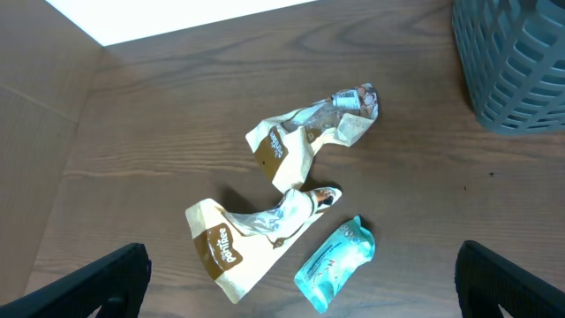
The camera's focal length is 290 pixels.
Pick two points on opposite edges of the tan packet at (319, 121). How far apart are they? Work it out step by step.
Actual size ≈ 21.9 cm
Edges: (262, 168), (367, 84)
Apparent size = √((367 - 262)² + (168 - 84)²) = 134 px
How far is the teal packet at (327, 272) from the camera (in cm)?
36.8
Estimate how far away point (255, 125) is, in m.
0.512
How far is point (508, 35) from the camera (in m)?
0.250
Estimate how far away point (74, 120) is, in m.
0.655
